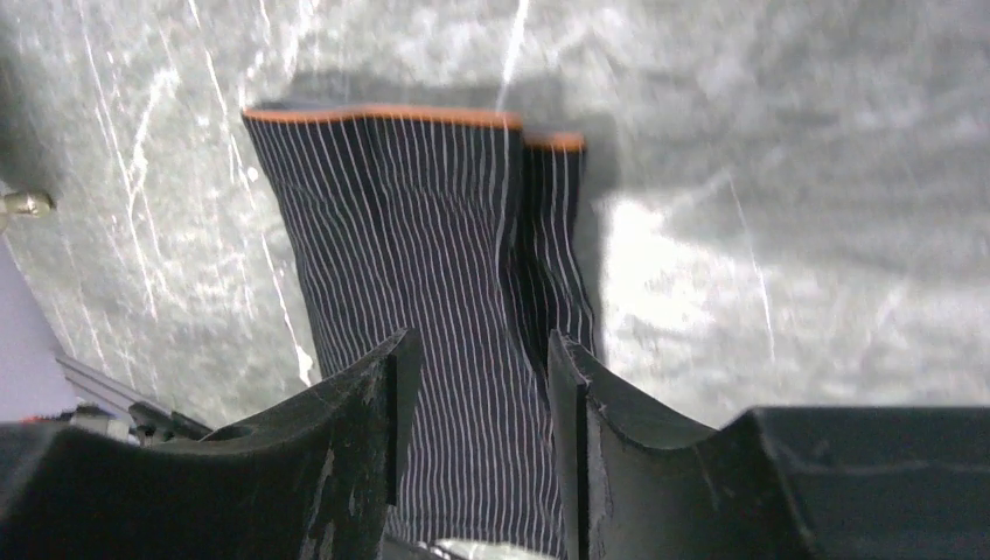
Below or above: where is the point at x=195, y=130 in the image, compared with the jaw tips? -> above
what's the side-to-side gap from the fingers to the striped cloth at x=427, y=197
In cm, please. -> 2.6 to the left
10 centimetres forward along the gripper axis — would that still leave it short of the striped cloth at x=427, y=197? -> no
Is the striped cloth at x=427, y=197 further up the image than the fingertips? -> yes
